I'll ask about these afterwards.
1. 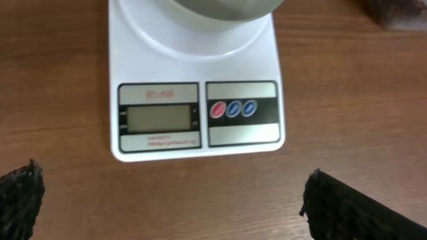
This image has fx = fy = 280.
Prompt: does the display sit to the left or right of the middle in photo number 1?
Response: left

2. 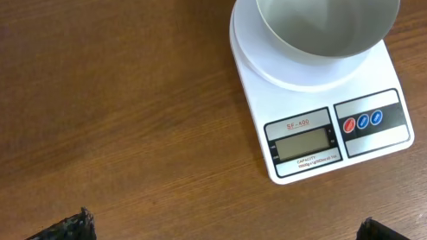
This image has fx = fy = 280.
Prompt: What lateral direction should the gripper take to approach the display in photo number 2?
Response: right

